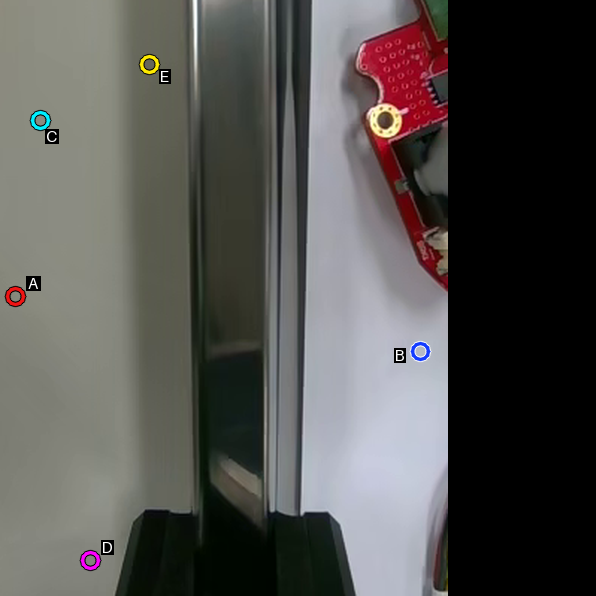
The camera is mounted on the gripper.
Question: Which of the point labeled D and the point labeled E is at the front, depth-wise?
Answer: point labeled E

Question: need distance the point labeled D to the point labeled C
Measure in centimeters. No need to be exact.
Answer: 9

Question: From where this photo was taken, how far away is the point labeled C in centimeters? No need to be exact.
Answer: 10

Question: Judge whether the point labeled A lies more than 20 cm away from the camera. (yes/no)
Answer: no

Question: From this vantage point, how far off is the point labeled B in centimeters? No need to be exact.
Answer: 13

